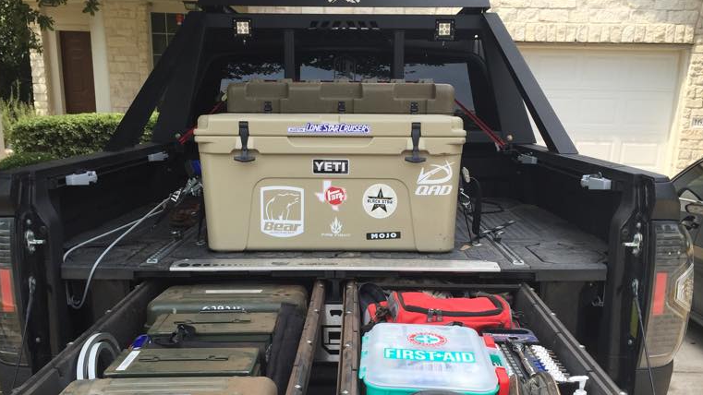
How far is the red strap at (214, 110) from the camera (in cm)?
468.8
